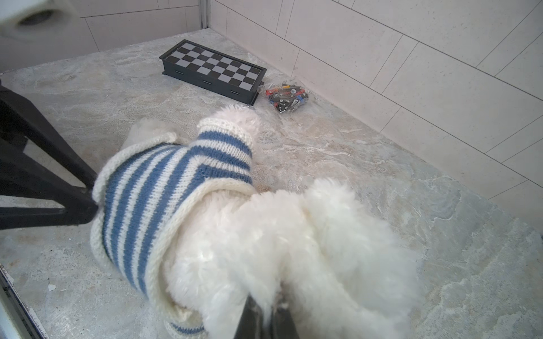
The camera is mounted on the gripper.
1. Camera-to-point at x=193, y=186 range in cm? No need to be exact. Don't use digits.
twelve centimetres
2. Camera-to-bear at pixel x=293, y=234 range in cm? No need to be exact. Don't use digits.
nine centimetres
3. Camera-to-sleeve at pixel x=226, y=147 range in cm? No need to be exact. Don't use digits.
fourteen centimetres
